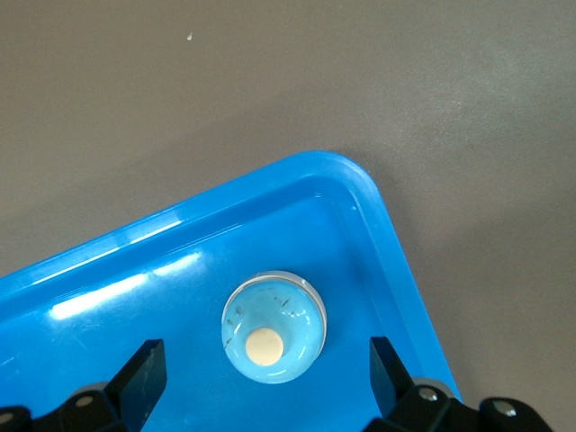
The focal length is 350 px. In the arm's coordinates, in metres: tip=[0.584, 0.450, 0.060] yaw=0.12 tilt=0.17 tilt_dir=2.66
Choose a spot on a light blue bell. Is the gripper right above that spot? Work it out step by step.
Light blue bell: at (273, 328)
Going straight down, the gripper lands at: (273, 332)
Error right in the image: about -0.001 m
Error up in the image: about 0.001 m
Image right, in the arm's axes = (cos(yaw), sin(yaw)) = (cos(0.12), sin(0.12)) = (0.993, 0.120)
Image up, in the arm's axes = (-sin(yaw), cos(yaw)) = (-0.120, 0.993)
Move = error right * image right + error up * image up = -0.001 * (0.993, 0.120) + 0.001 * (-0.120, 0.993) = (-0.001, 0.001) m
New position = tip + move = (0.584, 0.450) + (-0.001, 0.001) = (0.583, 0.451) m
Length of the move = sqrt((-0.001)^2 + 0.001^2) = 0.001 m
Lined up (within 0.02 m)? 0.001 < 0.02, so yes
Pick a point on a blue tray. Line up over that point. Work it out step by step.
Blue tray: at (377, 207)
Going straight down, the gripper lands at: (273, 332)
Error right in the image: about 0.055 m
Error up in the image: about 0.064 m
Image right, in the arm's axes = (cos(yaw), sin(yaw)) = (cos(0.12), sin(0.12)) = (0.993, 0.120)
Image up, in the arm's axes = (-sin(yaw), cos(yaw)) = (-0.120, 0.993)
Move = error right * image right + error up * image up = 0.055 * (0.993, 0.120) + 0.064 * (-0.120, 0.993) = (0.047, 0.070) m
New position = tip + move = (0.584, 0.450) + (0.047, 0.070) = (0.631, 0.520) m
Length of the move = sqrt(0.047^2 + 0.070^2) = 0.084 m
Lined up before moving (within 0.02 m)? 0.084 >= 0.02, so no
